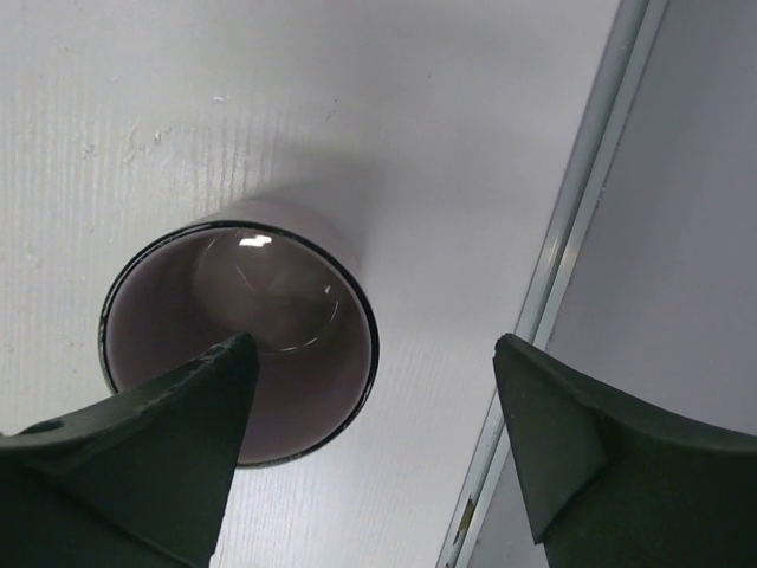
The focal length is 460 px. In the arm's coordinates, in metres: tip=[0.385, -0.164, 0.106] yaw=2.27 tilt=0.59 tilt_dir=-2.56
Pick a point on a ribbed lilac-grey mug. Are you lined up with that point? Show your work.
Ribbed lilac-grey mug: pixel (261, 266)
Going straight down, the gripper lands at: (375, 339)
Offset right in the image ≈ -0.049 m
Offset up in the image ≈ 0.005 m
Image right, in the arm's axes = (cos(yaw), sin(yaw)) = (cos(2.27), sin(2.27)) = (-0.644, 0.765)
Image up, in the arm's axes = (-sin(yaw), cos(yaw)) = (-0.765, -0.644)
Move = offset right × image right + offset up × image up = -0.049 × (-0.644, 0.765) + 0.005 × (-0.765, -0.644) = (0.028, -0.041) m
New position = tip + move = (0.385, -0.164) + (0.028, -0.041) = (0.413, -0.205) m
Distance to move = √(0.028² + (-0.041)²) = 0.050 m
Lined up (within 0.02 m)? 0.050 ≥ 0.02, so no
